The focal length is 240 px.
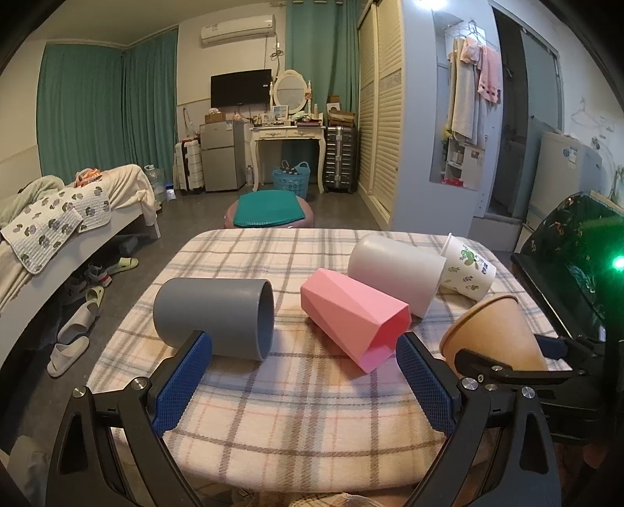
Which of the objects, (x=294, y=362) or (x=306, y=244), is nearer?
(x=294, y=362)

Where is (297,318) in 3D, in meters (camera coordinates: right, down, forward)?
(-0.005, 0.054, 0.254)

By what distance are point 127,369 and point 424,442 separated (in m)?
0.277

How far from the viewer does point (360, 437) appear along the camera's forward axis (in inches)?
5.60

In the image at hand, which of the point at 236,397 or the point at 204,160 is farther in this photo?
the point at 204,160

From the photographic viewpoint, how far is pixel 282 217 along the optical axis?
1.967 ft

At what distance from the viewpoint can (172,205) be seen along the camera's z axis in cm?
225.5

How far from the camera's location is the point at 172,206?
223.0cm

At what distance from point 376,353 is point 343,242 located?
23.0 cm

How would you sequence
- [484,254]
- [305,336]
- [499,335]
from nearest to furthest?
[499,335], [305,336], [484,254]

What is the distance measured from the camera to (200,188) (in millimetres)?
2547

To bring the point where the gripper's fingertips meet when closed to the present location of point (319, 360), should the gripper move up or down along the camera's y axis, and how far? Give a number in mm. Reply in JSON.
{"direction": "down", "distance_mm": 49}

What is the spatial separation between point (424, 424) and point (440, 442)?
0.022 meters

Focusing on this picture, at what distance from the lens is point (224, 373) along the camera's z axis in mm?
193

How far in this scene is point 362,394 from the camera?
17.5 centimetres

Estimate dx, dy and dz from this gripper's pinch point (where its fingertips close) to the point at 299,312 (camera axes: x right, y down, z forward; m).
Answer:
(-0.003, 0.015, 0.130)

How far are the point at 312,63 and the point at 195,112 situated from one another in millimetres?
1523

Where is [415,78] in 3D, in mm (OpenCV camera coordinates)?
(610, -1022, 887)

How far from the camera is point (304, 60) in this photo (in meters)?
1.943

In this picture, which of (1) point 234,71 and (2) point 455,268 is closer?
(2) point 455,268

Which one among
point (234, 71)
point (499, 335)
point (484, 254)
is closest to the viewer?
point (499, 335)

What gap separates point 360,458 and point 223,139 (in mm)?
2703

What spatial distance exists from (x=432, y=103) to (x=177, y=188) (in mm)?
2914

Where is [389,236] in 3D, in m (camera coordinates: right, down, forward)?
(0.158, -0.057, 0.414)

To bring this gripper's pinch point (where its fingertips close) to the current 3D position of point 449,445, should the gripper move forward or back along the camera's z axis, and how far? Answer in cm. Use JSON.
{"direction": "back", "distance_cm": 9.0}

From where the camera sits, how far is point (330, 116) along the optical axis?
205.5cm

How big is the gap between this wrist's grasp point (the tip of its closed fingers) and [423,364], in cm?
6.9
